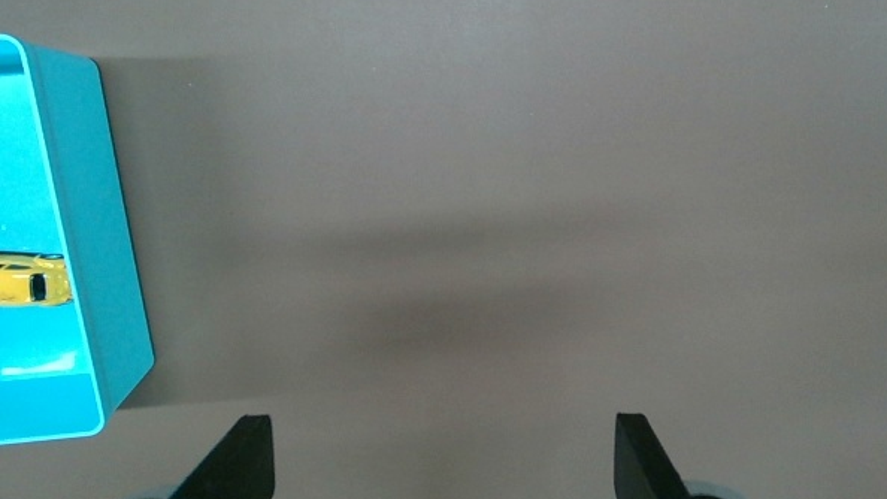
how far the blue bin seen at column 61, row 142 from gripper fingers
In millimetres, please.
About 441 mm from the blue bin seen at column 61, row 142.
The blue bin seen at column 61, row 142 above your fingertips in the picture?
Yes.
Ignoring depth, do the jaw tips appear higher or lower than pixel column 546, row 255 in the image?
The jaw tips are lower in the image.
